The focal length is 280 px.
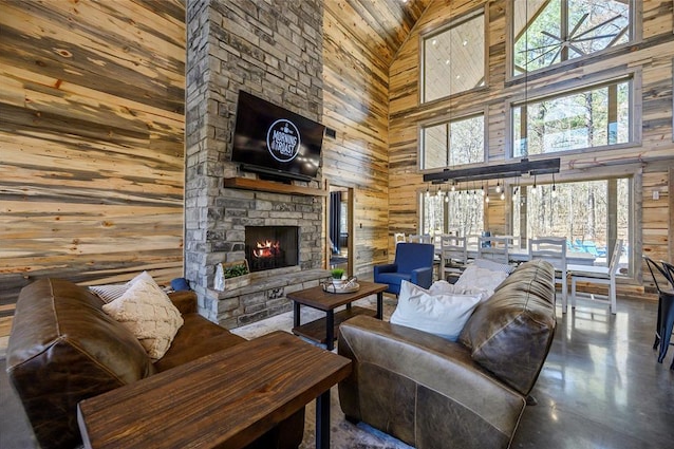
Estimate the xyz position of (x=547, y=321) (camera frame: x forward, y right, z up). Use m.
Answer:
(1.22, 0.90, -0.42)

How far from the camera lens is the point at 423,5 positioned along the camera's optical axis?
6779mm

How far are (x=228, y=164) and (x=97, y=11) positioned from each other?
1.94 metres

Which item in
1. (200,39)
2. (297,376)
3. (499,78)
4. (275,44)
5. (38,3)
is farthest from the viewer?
(499,78)

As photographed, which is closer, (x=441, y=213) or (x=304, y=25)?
(x=304, y=25)

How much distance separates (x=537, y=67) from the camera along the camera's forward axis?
18.5 feet

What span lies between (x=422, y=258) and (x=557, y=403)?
2.66 metres

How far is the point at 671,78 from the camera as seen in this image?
4466 millimetres

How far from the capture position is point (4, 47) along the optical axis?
2486mm

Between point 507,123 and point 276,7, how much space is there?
483 cm

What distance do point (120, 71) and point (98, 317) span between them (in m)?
3.04

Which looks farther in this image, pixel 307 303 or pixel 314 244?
pixel 314 244

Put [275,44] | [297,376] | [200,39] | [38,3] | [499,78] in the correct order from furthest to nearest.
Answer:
[499,78] → [275,44] → [200,39] → [38,3] → [297,376]

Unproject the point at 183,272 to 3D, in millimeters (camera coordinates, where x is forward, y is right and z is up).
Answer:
(3649, -1978, -611)

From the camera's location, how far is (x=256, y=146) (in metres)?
3.66

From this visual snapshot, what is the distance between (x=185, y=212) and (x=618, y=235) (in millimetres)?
6907

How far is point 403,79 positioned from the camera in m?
7.33

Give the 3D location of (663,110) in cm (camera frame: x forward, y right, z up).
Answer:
(450, 518, 181)

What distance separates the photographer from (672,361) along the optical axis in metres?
2.43

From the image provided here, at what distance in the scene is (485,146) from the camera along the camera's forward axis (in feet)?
20.1

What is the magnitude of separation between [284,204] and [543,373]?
346cm

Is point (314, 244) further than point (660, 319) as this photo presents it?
Yes

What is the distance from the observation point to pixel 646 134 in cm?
458
